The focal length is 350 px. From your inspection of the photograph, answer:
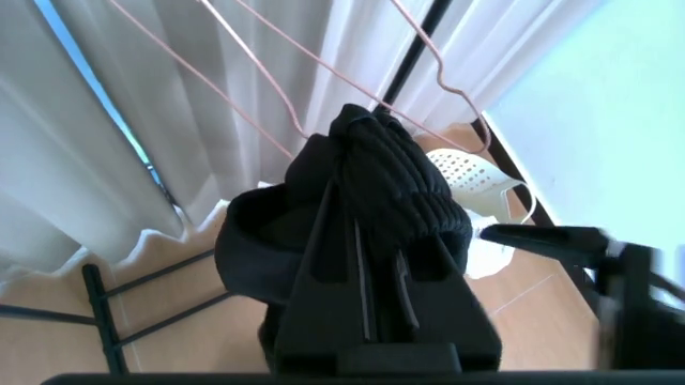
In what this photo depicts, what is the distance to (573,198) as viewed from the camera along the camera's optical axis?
55.60 inches

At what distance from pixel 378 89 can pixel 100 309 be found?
3.650 ft

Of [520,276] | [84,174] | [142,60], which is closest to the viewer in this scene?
[142,60]

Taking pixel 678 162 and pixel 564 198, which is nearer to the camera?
pixel 678 162

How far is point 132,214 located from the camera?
3.552 feet

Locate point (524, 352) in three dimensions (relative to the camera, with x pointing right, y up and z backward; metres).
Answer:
(0.736, -0.637, -1.365)

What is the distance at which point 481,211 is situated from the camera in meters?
1.363

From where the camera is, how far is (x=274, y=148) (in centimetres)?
113.5

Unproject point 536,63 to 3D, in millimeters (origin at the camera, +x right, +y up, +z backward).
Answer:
(770, 499, -1347)

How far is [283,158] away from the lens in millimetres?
1199

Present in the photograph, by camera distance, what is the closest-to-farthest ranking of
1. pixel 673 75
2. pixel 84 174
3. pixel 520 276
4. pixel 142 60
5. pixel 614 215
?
pixel 142 60
pixel 84 174
pixel 673 75
pixel 614 215
pixel 520 276

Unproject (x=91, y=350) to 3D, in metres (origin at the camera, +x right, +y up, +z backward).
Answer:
(-0.779, -0.501, -1.087)

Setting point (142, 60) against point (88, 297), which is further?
point (88, 297)

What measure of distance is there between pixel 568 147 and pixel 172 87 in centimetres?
139.8

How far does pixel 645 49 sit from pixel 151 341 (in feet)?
5.849

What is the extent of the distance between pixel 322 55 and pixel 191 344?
1.005 m

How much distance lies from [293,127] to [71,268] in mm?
901

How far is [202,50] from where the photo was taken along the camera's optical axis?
24.45 inches

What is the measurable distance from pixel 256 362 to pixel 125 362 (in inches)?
15.88

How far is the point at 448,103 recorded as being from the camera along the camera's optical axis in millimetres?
1446

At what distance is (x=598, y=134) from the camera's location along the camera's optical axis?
1236mm

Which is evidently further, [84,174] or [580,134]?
[580,134]

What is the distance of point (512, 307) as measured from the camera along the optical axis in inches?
56.38
